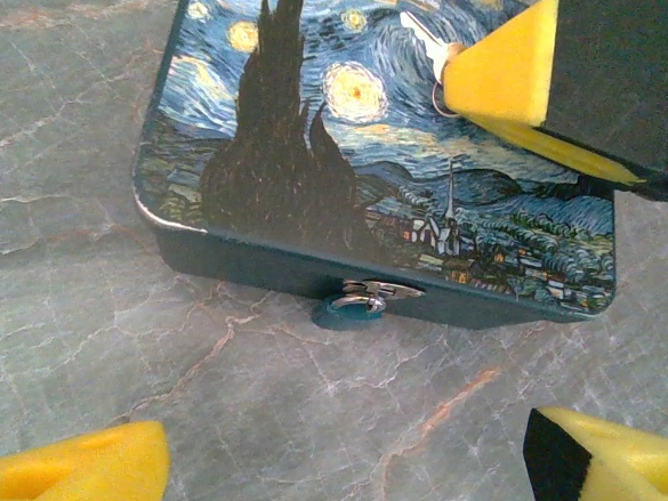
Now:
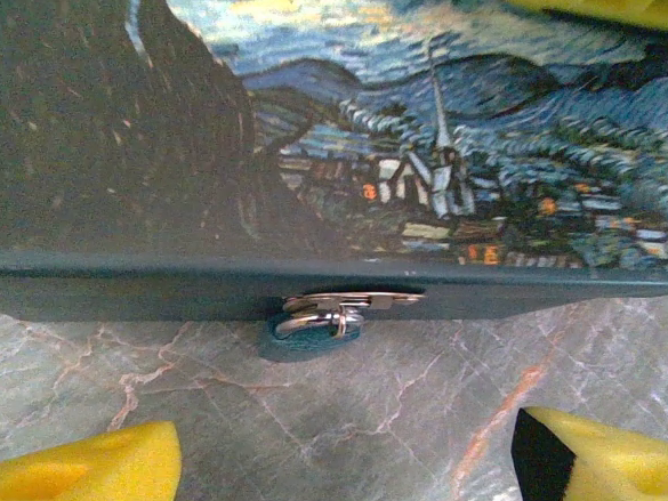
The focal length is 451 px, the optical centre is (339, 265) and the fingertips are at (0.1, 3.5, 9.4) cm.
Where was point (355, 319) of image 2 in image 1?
[381, 304]
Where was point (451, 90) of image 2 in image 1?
[459, 187]
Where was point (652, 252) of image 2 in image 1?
[554, 294]
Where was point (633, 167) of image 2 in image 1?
[555, 245]
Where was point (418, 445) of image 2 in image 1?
[403, 401]
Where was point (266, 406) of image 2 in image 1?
[311, 354]
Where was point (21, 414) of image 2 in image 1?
[167, 327]
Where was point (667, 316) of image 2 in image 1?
[598, 353]
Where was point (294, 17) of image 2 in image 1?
[383, 138]
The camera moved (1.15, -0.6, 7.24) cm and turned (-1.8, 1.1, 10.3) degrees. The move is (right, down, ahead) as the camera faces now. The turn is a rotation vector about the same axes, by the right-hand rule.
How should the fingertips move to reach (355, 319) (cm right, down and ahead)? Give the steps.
In image 1: (381, 304)
Lens distortion: small
Corrected for the turn = (381, 304) rotated by (1.8, -1.1, -10.3) degrees = (377, 282)
Shift in y = 282 - 319 = -37 px
Pixels from centre = 282 - 265 = 17 px
Depth = (focal length * move down - pixels from centre * move ahead) / shift = (451 * (-0.6) - 17 * 7.24) / (-37) = (-270.6 - 123.08) / (-37) = -393.68 / (-37) = 10.6 cm
Right of the camera = (x - centre x) * depth / focal length = (355 - 339) * 10.6 / 451 = 0.4 cm
Down from the camera = (y - centre y) * depth / focal length = (319 - 265) * 10.6 / 451 = 1.3 cm
From the fingertips = (right, down, depth) - fingertips = (0.4, 1.3, 10.6) - (0.1, 3.5, 9.4) = (0.3, -2.2, 1.2) cm
Between the fingers? no
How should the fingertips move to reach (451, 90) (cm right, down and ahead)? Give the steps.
In image 1: (459, 187)
Lens distortion: small
Corrected for the turn = (459, 187) rotated by (1.8, -1.1, -10.3) degrees = (433, 153)
Shift in y = 153 - 90 = 63 px
Pixels from centre = 153 - 265 = -112 px
Depth = (focal length * move down - pixels from centre * move ahead) / shift = (451 * (-0.6) - (-112) * 7.24) / 63 = (-270.6 - (-810.88)) / 63 = 540.28 / 63 = 8.6 cm
Right of the camera = (x - centre x) * depth / focal length = (451 - 339) * 8.6 / 451 = 2.1 cm
Down from the camera = (y - centre y) * depth / focal length = (90 - 265) * 8.6 / 451 = -3.3 cm
From the fingertips = (right, down, depth) - fingertips = (2.1, -3.3, 8.6) - (0.1, 3.5, 9.4) = (2.0, -6.8, -0.8) cm
Between the fingers? no
